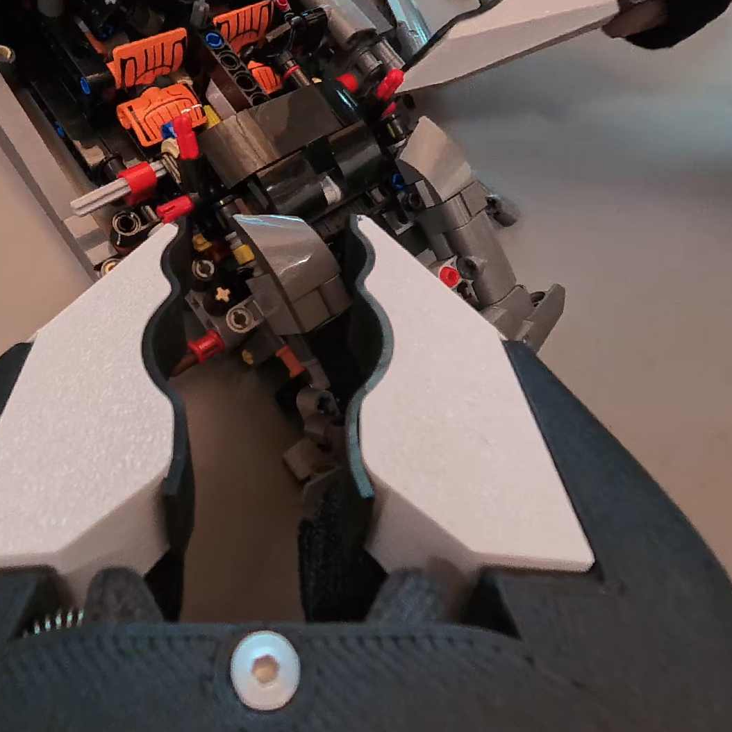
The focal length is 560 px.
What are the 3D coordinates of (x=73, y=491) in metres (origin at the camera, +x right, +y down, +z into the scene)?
(-0.036, 0.015, 0.067)

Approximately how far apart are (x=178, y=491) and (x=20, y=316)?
100 millimetres

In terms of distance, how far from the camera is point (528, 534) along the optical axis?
7.2 cm

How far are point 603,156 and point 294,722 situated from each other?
0.277 metres

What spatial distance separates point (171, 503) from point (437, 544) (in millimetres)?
32

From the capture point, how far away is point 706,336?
0.872 feet

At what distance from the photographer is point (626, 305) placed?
0.817 ft

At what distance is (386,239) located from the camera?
4.74 inches

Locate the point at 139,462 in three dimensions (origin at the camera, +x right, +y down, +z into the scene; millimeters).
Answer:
(-30, 12, 71)

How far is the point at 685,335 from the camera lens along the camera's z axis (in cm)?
25.9

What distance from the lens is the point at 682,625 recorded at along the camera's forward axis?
0.067 m

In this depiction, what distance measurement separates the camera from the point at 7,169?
14.2 centimetres

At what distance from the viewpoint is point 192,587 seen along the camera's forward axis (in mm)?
146

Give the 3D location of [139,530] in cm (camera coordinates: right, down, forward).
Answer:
(-2.8, 2.0, 6.8)

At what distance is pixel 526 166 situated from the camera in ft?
0.802
